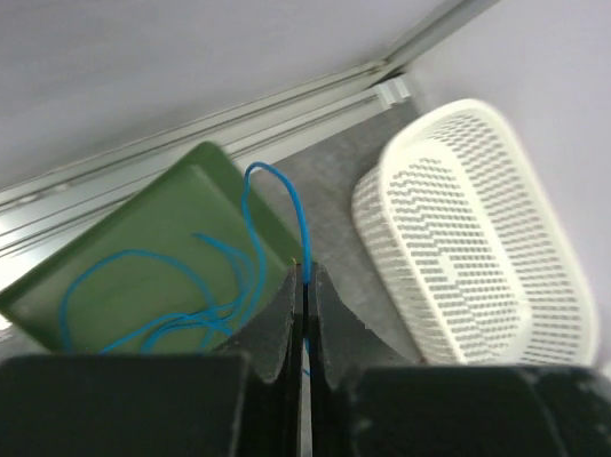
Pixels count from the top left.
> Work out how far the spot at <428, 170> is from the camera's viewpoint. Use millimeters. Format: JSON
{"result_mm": 568}
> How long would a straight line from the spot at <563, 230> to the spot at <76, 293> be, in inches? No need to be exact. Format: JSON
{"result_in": 21}
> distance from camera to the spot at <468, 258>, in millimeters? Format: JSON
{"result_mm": 577}
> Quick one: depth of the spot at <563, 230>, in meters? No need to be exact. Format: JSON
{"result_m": 0.55}
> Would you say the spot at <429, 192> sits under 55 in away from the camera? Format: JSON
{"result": true}
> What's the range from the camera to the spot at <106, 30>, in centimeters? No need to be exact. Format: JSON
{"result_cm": 22}
